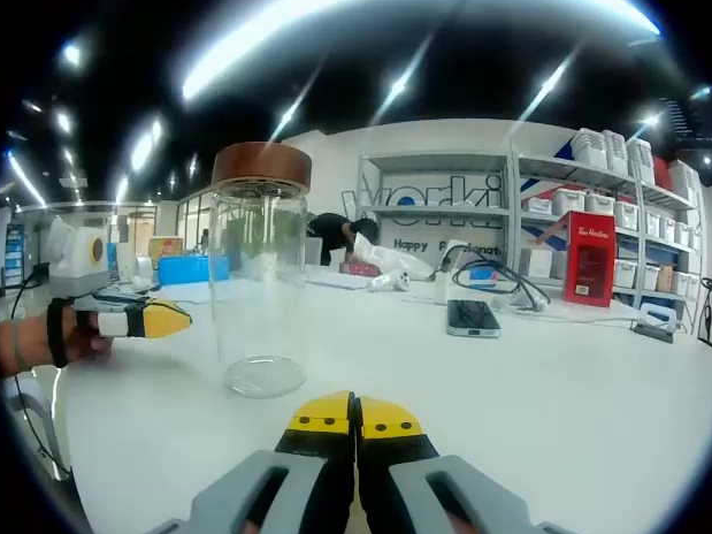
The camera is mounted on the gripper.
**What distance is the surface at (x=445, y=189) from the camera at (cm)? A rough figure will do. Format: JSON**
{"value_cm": 261}

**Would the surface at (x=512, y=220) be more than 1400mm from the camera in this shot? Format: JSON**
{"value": true}

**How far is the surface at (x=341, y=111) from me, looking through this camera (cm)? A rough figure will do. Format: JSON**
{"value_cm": 298}

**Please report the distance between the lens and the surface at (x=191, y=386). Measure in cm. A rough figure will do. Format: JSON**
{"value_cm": 14}

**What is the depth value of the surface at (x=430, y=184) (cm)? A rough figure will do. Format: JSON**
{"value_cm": 269}

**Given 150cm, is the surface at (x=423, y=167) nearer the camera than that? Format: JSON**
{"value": false}

